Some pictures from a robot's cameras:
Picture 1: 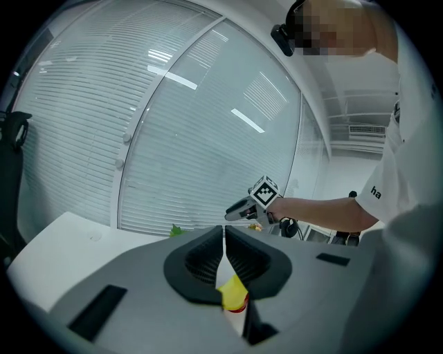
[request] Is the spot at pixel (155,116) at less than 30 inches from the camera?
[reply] yes
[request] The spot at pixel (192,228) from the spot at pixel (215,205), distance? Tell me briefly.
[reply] About 7.1 inches, straight-line.
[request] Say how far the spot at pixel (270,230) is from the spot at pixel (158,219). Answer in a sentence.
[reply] It comes to 33.8 inches.
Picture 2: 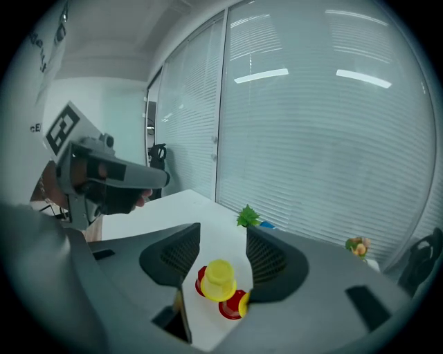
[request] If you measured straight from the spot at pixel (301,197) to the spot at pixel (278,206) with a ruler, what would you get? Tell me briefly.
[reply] About 4.3 inches, straight-line.
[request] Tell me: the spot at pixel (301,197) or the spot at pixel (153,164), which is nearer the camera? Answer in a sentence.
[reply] The spot at pixel (301,197) is closest.
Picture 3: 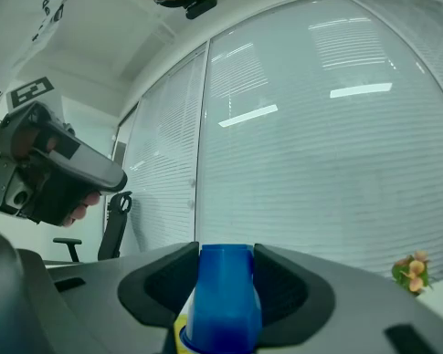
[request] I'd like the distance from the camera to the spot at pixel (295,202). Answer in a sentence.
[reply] It's 15.2 inches away.
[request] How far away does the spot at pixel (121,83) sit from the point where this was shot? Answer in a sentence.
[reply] Its depth is about 82.2 inches.
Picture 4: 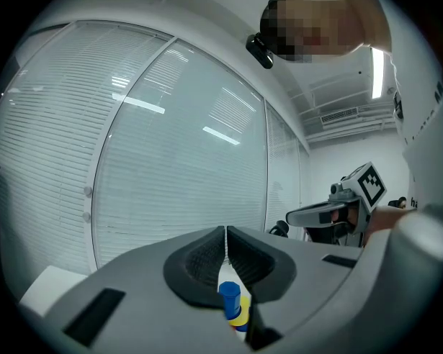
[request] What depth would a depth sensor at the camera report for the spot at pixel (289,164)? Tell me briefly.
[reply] Around 49.6 inches.
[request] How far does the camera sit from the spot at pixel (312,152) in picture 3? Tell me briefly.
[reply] About 14.9 inches from the camera.
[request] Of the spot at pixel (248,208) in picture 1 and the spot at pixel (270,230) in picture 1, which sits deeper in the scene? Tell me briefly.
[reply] the spot at pixel (270,230) in picture 1
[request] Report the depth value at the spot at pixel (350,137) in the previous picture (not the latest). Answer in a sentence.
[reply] It's roughly 12.3 inches from the lens.
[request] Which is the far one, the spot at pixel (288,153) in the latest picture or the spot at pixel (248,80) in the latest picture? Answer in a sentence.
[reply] The spot at pixel (288,153) in the latest picture is farther.
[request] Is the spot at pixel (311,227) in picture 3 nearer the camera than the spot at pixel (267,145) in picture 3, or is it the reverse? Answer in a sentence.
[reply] Pretty sure it's the spot at pixel (311,227) in picture 3.
